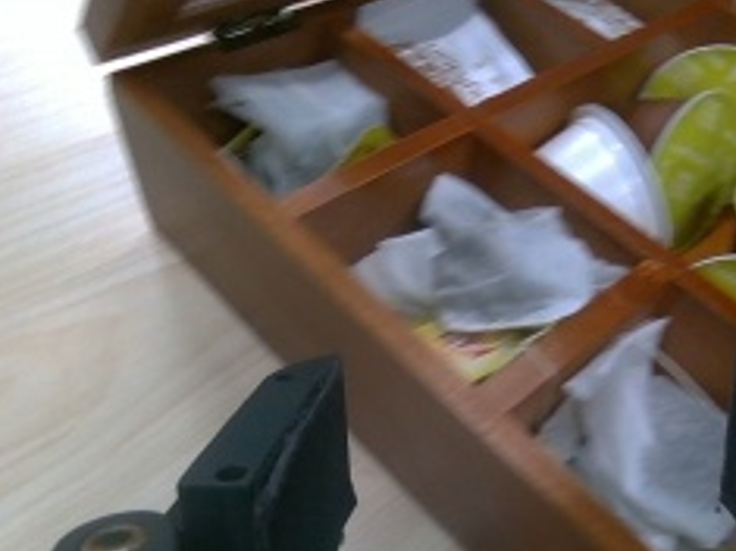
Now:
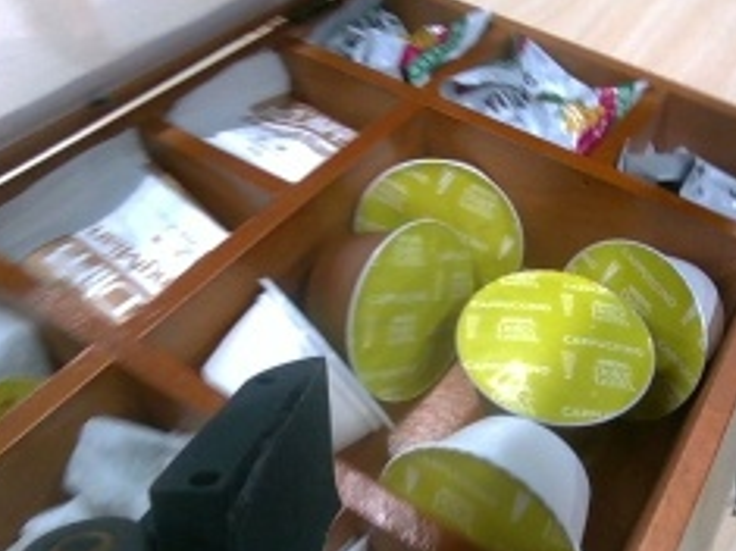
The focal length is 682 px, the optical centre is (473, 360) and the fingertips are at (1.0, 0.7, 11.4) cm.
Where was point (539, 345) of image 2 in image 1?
out of view
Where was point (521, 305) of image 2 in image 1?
out of view
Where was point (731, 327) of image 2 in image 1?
out of view
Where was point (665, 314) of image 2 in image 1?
out of view
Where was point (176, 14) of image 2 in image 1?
out of view
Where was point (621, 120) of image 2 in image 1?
out of view
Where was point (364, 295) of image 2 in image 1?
[670, 140]
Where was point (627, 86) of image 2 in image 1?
out of view
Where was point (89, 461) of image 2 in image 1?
[440, 205]
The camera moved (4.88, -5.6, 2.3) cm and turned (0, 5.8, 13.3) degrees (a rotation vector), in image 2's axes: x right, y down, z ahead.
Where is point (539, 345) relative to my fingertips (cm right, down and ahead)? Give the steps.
In image 1: out of view, so can't triangulate
Estimated depth ≈ 18.0 cm
Right of the camera = (x - centre x) * depth / focal length = (539 - 473) * 18.0 / 682 = 1.7 cm
Down from the camera = (y - centre y) * depth / focal length = (345 - 360) * 18.0 / 682 = -0.4 cm
Offset = (right, down, depth) - fingertips = (1.7, -0.4, 18.0) - (1.0, 0.7, 11.4) = (0.7, -1.1, 6.6) cm
Between the fingers? no
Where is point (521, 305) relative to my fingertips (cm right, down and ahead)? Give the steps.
In image 1: out of view, so can't triangulate
Estimated depth ≈ 19.0 cm
Right of the camera = (x - centre x) * depth / focal length = (521 - 473) * 19.0 / 682 = 1.3 cm
Down from the camera = (y - centre y) * depth / focal length = (305 - 360) * 19.0 / 682 = -1.5 cm
Offset = (right, down, depth) - fingertips = (1.3, -1.5, 19.0) - (1.0, 0.7, 11.4) = (0.3, -2.2, 7.6) cm
Between the fingers? no
